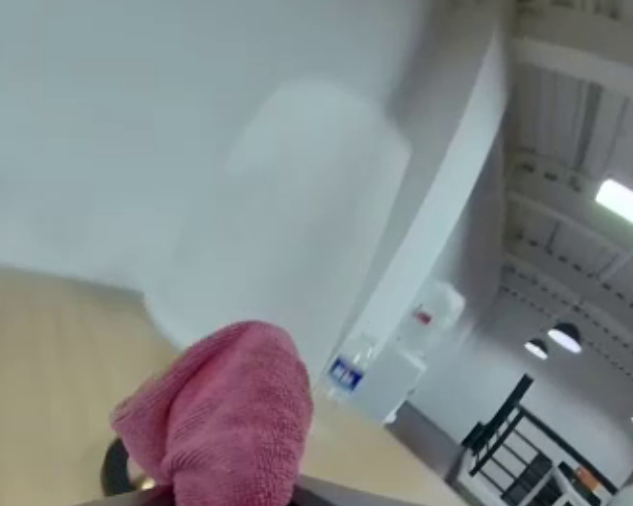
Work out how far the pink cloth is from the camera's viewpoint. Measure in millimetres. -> 79
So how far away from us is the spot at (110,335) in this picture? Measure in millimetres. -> 447
